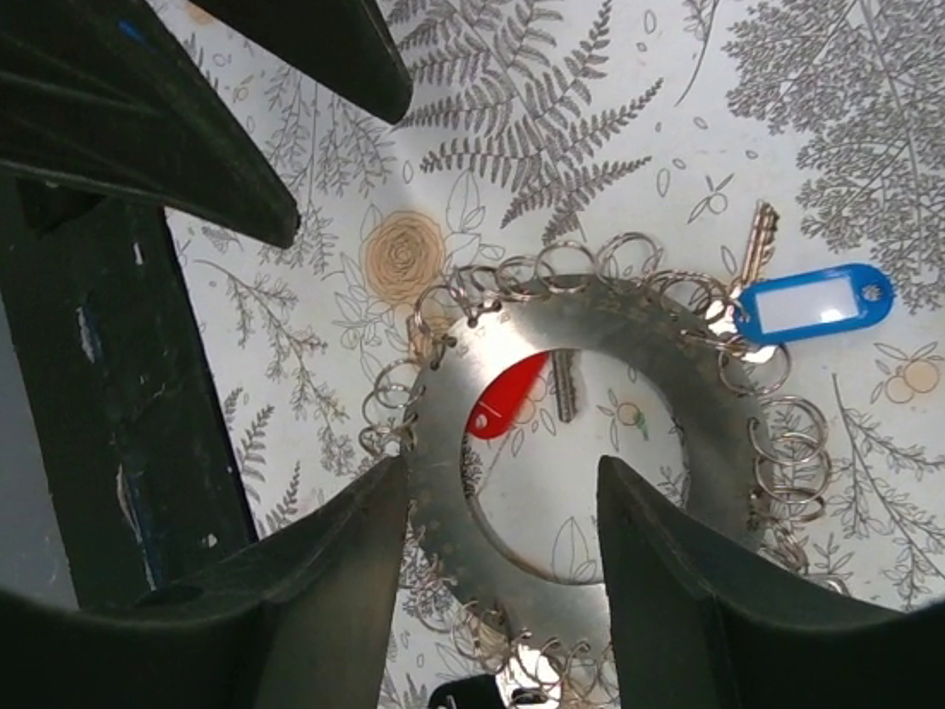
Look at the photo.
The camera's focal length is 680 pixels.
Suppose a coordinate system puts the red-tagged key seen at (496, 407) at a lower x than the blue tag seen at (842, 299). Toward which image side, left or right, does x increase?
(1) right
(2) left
(1) right
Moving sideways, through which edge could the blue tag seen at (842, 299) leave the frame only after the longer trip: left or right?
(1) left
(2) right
(1) left
